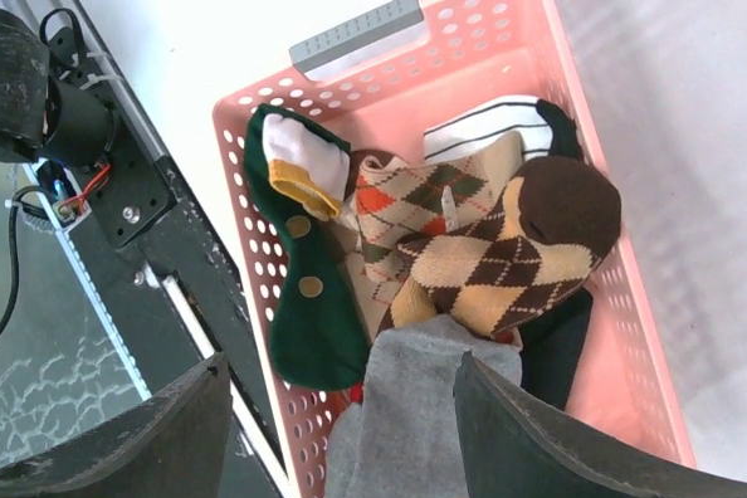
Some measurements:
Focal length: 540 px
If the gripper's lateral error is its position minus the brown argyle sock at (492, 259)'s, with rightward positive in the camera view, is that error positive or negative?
negative
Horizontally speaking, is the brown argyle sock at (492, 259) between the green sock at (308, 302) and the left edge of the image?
no
